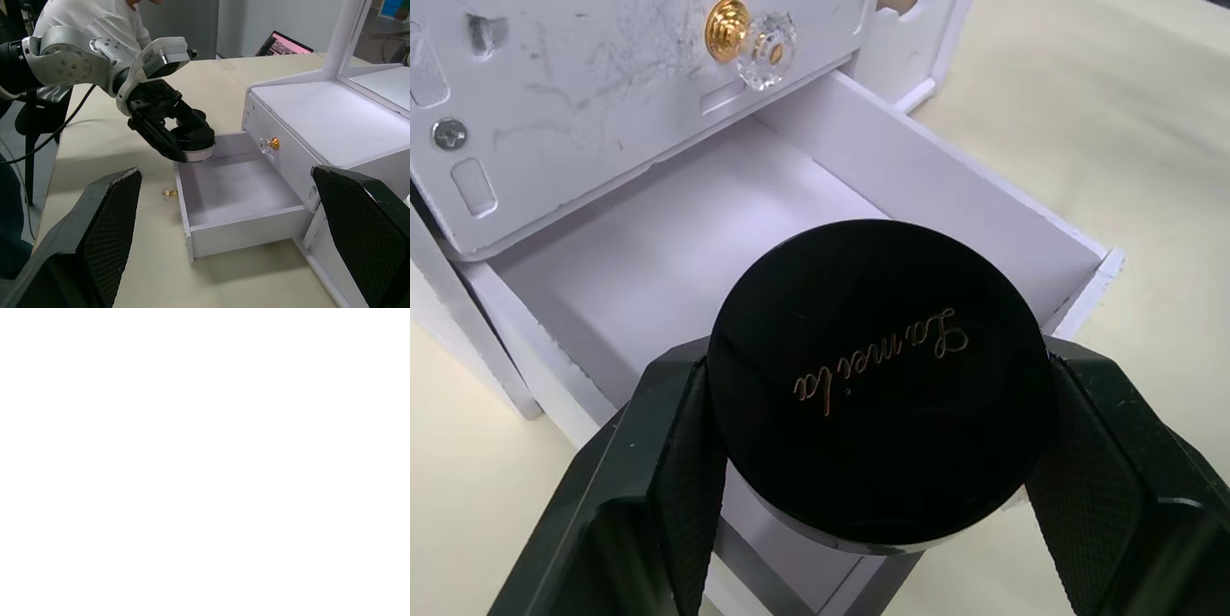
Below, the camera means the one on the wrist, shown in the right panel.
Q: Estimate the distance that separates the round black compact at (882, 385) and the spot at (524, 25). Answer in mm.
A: My estimate is 82 mm.
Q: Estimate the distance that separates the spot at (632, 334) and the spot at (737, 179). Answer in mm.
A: My estimate is 76 mm.
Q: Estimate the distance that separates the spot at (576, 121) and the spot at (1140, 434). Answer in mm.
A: My estimate is 109 mm.
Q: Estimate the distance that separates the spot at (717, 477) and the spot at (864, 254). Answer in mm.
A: My estimate is 43 mm.
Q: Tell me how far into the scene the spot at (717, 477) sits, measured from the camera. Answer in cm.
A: I'd estimate 8.0 cm.
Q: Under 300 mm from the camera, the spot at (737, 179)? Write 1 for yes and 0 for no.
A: 1
